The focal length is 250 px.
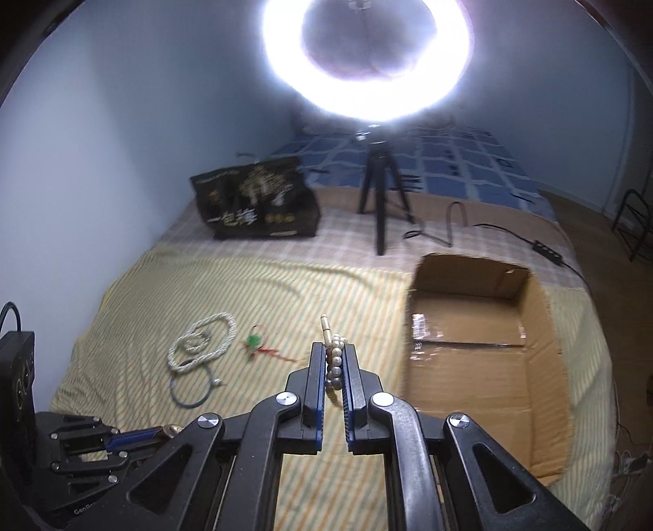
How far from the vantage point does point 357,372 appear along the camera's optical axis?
0.322ft

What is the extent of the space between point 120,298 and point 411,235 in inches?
23.69

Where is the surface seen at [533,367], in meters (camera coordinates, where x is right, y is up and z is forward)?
(0.240, -0.098, 0.210)

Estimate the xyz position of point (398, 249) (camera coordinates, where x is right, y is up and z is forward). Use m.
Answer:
(0.115, 0.056, 0.400)

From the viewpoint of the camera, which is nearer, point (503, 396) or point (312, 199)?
point (503, 396)

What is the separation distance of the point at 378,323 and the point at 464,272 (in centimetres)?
12.9

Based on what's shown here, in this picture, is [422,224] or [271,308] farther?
[422,224]

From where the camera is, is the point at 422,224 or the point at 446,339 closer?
the point at 446,339

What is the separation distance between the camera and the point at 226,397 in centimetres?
26.2

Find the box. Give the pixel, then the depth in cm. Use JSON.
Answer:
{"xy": [482, 360], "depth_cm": 24.3}

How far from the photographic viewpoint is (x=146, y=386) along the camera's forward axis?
10.76 inches

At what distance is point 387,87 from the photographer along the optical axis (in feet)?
0.82

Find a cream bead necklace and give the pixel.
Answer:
(335, 360)

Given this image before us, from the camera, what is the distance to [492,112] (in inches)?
38.87

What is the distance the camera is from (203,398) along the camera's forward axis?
262 mm

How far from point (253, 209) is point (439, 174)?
20.59 inches

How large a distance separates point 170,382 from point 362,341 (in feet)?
0.87

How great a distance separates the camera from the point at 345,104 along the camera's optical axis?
28.4 cm

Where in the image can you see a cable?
[547, 253]

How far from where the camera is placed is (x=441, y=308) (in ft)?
0.98
